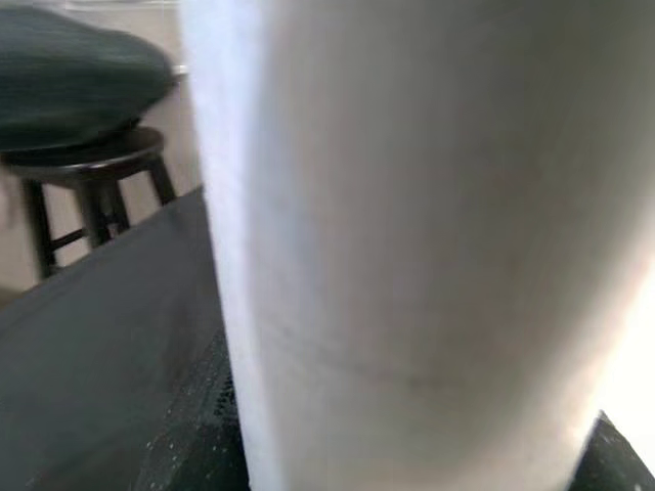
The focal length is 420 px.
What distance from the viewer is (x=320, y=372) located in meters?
0.058

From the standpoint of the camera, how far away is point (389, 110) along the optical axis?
0.044 m

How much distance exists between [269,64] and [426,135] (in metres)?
0.019

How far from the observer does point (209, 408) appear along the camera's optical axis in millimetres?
66

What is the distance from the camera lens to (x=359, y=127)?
45 mm

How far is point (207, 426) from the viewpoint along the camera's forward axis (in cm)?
6.4

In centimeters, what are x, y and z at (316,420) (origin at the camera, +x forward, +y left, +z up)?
(6.0, 0.1, -2.7)

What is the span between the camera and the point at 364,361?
0.182 feet

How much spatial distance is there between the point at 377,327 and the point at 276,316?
14 millimetres

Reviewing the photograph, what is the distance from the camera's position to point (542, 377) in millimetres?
56

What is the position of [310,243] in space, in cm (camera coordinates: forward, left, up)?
(5.2, 0.2, 0.0)

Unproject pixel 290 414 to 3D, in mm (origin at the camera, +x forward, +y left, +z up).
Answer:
(61, 5, -26)

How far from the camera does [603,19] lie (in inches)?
1.56

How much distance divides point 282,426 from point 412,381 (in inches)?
0.84

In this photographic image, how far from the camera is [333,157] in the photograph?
0.047 m

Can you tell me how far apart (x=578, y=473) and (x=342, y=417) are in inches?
1.59

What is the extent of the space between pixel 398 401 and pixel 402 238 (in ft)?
0.078
